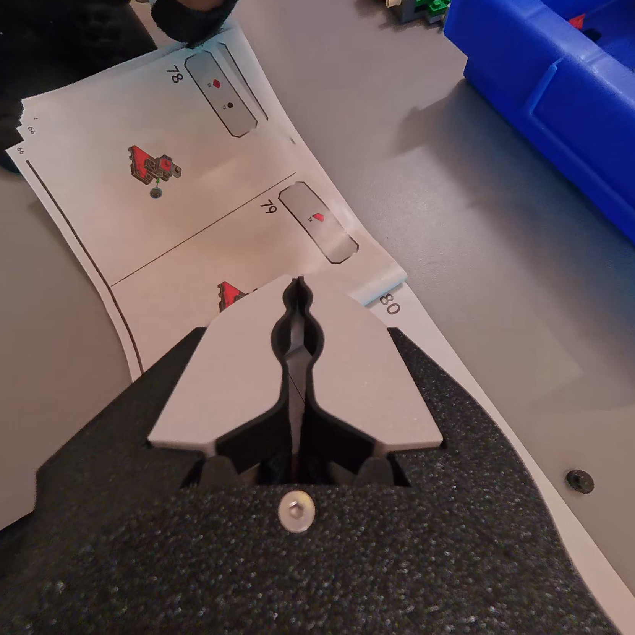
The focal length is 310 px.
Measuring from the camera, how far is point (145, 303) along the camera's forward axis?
0.491 feet

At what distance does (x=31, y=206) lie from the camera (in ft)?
0.55

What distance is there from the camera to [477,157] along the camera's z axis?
0.542ft

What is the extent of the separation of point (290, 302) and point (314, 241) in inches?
2.13

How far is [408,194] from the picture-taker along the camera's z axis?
161mm

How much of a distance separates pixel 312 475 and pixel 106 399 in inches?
3.96

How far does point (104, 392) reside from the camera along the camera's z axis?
0.14 meters

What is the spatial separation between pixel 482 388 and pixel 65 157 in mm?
249

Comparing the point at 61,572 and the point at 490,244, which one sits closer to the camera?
the point at 61,572

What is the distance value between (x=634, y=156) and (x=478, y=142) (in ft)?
0.23

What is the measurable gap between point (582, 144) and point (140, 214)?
0.21m

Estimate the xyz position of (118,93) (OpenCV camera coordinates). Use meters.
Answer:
(-0.122, -0.138, 0.174)

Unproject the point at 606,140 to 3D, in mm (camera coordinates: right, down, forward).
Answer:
(110, -68, 119)

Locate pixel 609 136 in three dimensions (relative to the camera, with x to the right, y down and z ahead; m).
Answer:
(0.109, -0.069, 0.117)

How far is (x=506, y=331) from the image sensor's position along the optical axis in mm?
143

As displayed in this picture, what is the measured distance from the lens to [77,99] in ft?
0.56

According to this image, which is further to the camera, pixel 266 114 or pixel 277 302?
pixel 266 114

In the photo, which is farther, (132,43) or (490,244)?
(132,43)

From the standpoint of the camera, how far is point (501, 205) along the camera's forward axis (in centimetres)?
15.8

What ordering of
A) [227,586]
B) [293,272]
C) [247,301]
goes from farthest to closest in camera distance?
[293,272] → [247,301] → [227,586]

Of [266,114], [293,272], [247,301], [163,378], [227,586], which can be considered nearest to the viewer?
[227,586]

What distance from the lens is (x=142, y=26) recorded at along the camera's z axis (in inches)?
7.28

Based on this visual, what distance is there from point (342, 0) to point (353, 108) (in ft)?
0.32
